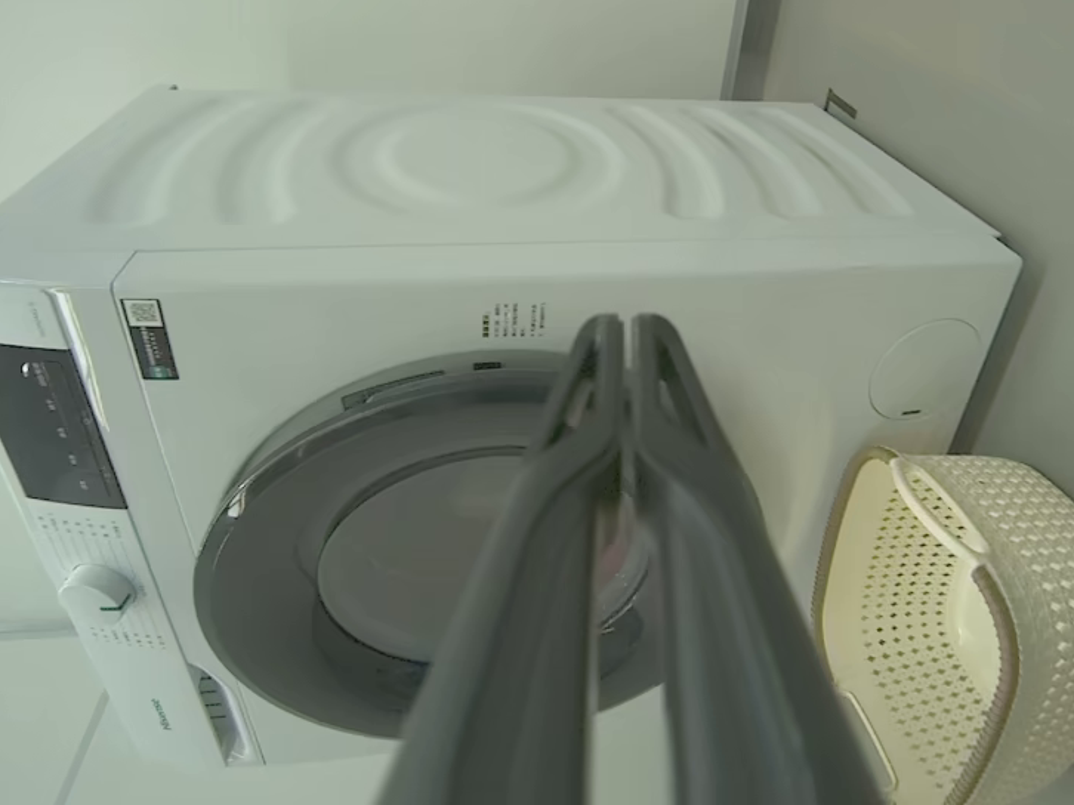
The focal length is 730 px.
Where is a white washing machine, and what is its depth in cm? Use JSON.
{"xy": [262, 307], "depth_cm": 47.5}
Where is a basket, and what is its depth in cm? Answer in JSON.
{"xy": [938, 629], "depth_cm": 67.7}
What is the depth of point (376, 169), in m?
0.643
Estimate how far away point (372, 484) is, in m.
0.575
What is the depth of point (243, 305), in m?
0.472
